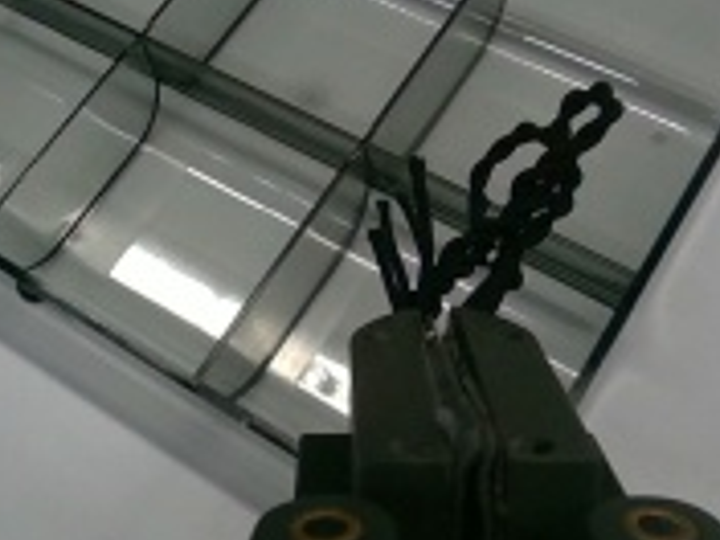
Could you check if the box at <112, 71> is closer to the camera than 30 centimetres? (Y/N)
Y.
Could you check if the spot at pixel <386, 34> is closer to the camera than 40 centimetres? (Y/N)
Y.
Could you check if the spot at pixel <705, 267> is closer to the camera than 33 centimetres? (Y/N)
Y.
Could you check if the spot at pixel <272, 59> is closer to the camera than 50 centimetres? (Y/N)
Y.
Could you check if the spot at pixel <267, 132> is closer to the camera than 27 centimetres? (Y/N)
Y.
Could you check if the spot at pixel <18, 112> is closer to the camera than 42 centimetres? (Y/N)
Y.
